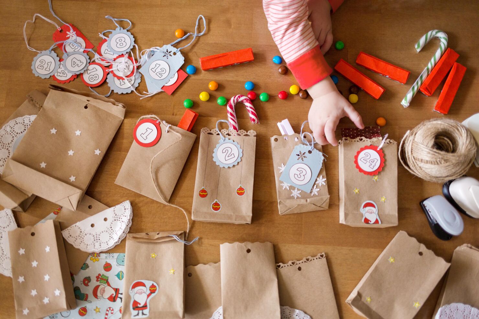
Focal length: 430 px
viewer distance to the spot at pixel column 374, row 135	64.7cm.
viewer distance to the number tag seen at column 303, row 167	63.9cm.
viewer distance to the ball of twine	59.3cm.
